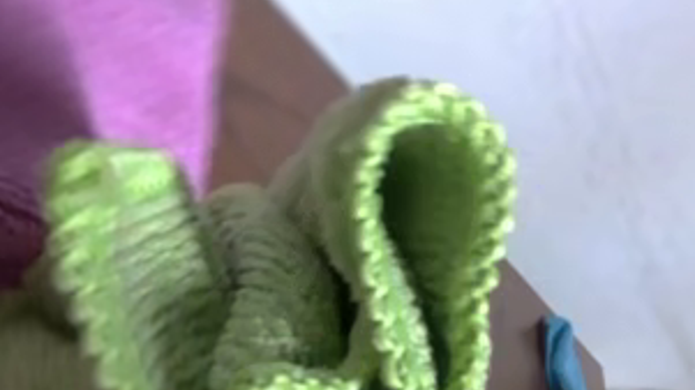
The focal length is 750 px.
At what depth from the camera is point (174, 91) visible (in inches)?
8.59

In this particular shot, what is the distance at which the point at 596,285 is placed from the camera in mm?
963

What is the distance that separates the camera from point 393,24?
1.787 feet

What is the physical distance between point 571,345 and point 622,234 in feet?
0.510

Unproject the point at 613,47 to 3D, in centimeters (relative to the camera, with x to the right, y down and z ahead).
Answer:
(20.2, -11.1, 57.8)

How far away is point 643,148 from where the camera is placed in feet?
2.285

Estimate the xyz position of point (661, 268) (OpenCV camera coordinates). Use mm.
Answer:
(395, 94, 927)

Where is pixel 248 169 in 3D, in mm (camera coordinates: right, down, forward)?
(-52, -12, 402)

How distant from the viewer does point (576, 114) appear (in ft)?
2.124

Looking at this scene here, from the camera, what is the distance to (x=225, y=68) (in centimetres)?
40.6

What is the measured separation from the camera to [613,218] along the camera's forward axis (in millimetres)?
809

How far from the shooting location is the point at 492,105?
63.0cm

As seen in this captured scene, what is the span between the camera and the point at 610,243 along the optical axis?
0.858 meters
